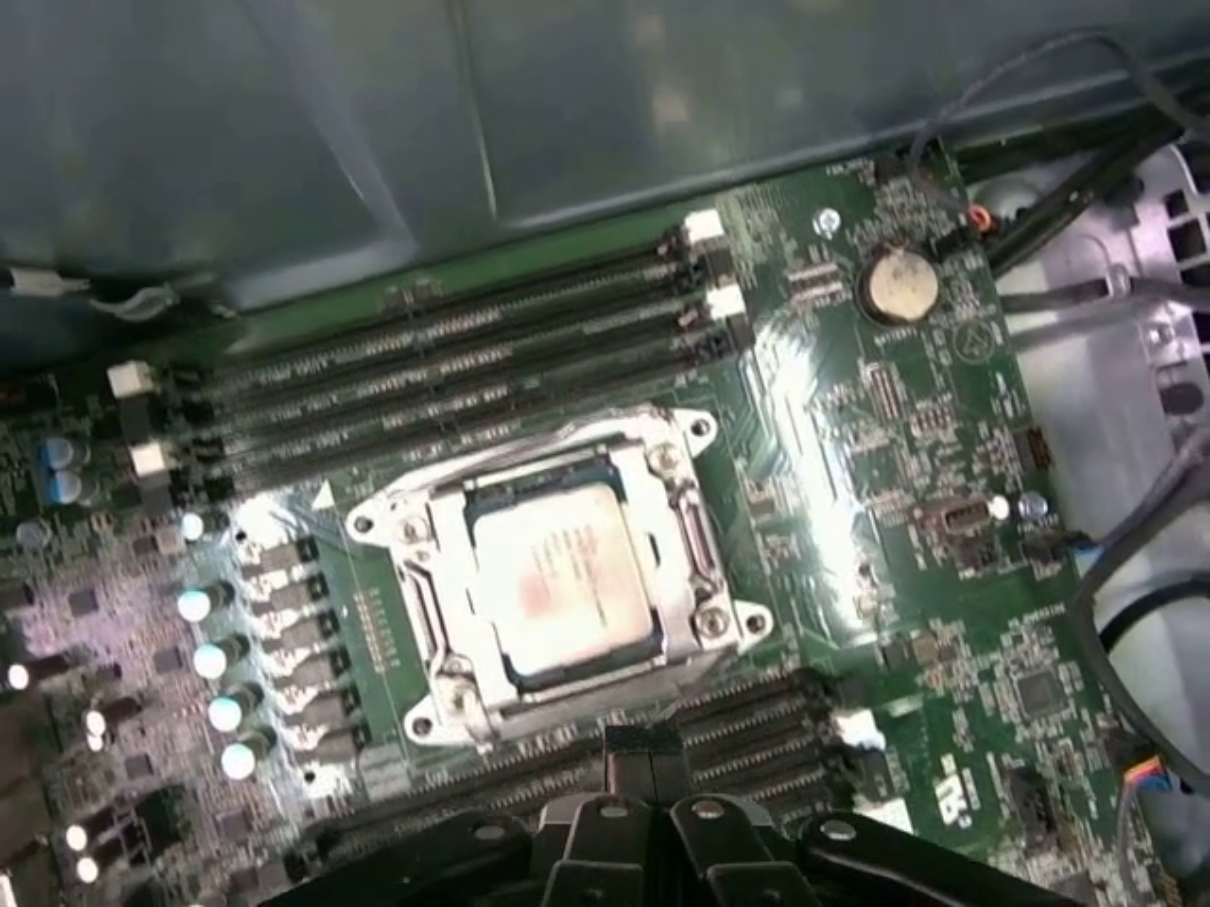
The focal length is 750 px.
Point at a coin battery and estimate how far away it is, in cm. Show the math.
Pixel: (898, 282)
Edge pixels: (857, 285), (940, 285)
Span in the image = 940 − 857 = 83 px
Real span ≈ 2.4 cm
Distance = focal length × real span / span in the image = 750 × 2.4 / 83 = 21.7 cm
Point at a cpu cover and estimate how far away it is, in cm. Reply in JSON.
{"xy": [549, 471], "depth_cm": 19.9}
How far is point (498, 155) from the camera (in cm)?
15.6
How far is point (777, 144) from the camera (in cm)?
19.5
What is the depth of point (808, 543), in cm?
20.9
